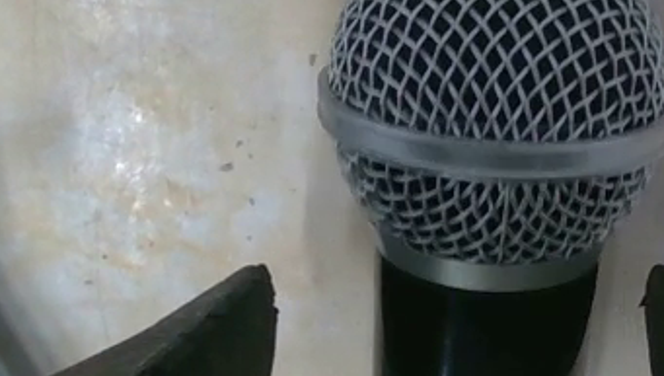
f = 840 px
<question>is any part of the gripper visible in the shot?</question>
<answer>yes, its dark fingertips show near the bottom left and at the right edge.</answer>
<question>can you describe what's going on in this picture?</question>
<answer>a microphone with a silver mesh head and a black body is seen close up against a pale, blotchy surface. dark gripper fingertips poke in from the lower left and the right edge.</answer>
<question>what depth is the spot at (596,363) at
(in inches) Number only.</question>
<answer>6</answer>
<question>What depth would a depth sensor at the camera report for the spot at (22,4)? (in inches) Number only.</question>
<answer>7</answer>
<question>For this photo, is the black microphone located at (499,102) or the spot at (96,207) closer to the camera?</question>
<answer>black microphone located at (499,102)</answer>
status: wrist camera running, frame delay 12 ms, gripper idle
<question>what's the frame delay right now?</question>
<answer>the frame delay is 12 ms.</answer>
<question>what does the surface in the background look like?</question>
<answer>it's a pale, off-white surface with brownish stains, small dark specks and a shiny patch.</answer>
